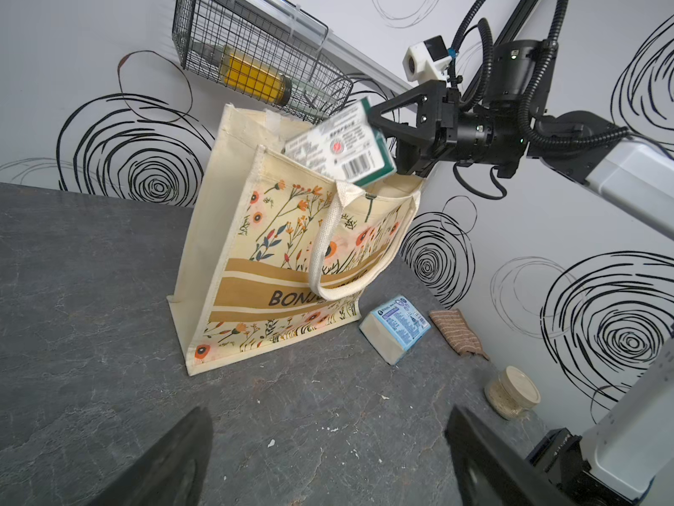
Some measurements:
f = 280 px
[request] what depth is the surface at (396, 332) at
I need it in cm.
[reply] 55.9cm
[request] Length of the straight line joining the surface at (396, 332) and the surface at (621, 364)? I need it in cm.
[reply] 49.7cm
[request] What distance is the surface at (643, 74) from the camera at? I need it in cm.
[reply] 60.4cm
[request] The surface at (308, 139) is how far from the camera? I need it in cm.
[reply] 31.8cm
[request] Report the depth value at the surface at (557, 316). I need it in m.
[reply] 0.696m
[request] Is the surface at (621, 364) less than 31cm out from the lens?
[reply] No
